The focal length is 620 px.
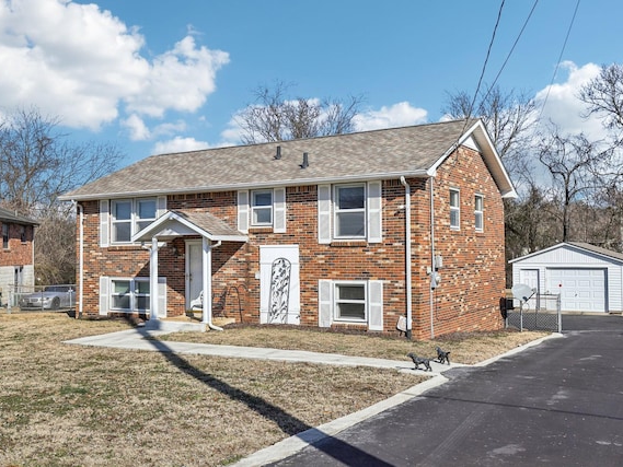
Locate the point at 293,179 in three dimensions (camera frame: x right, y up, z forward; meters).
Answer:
(-0.50, 1.53, 17.62)

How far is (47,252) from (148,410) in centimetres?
3931

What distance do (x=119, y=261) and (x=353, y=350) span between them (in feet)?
33.0

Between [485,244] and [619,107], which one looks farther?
[619,107]

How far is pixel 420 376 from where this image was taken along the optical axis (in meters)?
11.1

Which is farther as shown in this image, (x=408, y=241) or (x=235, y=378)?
(x=408, y=241)

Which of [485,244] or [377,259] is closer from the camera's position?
[377,259]

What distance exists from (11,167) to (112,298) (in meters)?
28.8

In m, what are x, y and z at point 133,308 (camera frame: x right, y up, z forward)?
(-5.95, -2.52, 20.45)

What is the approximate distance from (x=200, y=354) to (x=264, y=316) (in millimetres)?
4986

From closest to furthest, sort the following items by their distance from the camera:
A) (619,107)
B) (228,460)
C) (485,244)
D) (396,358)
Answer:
(228,460)
(396,358)
(485,244)
(619,107)

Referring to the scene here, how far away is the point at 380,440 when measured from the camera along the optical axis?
720 centimetres

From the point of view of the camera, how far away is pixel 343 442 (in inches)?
281

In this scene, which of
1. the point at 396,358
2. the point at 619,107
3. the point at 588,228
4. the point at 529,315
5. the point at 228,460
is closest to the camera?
the point at 228,460

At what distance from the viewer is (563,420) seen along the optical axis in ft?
26.9

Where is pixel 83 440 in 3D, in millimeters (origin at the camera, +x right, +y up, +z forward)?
(-2644, -2402, 7116)

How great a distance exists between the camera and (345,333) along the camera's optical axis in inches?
665

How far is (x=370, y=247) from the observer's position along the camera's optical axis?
55.3 ft

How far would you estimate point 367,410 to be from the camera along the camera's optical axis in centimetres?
862

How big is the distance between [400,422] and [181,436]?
2.77m

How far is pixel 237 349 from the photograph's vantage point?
14.1 m

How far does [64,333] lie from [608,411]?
14.0m

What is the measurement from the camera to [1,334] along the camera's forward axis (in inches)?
681
